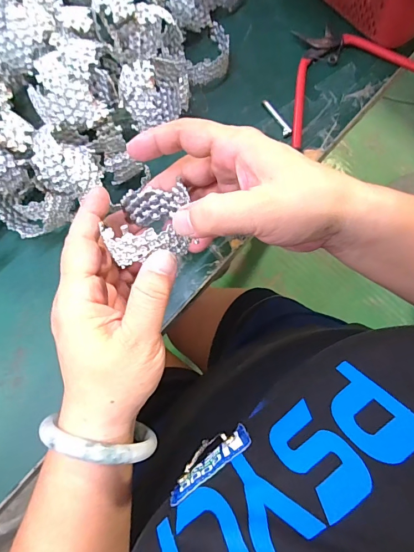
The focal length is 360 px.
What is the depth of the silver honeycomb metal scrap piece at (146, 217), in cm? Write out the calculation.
Opposite edges: (102, 240), (190, 240)
True size ≈ 5.5 cm
Size in pixels = 190 − 102 = 88 px
Depth = focal length × true size ÷ size in pixels = 360 × 5.5 ÷ 88 = 22.5 cm
